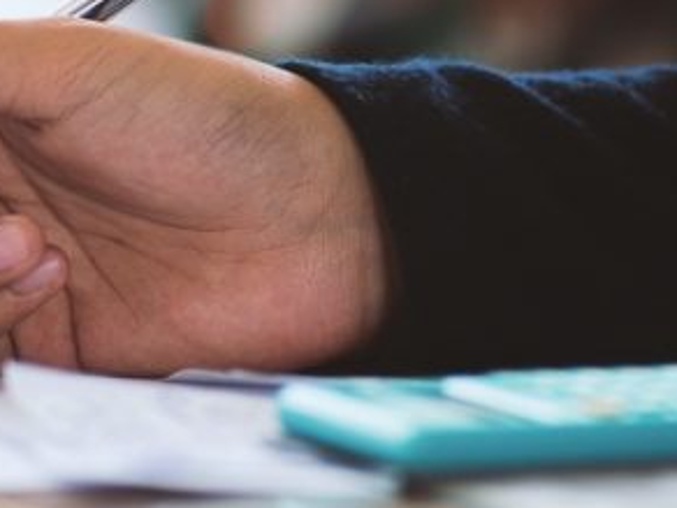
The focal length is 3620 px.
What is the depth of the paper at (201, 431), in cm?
70.2
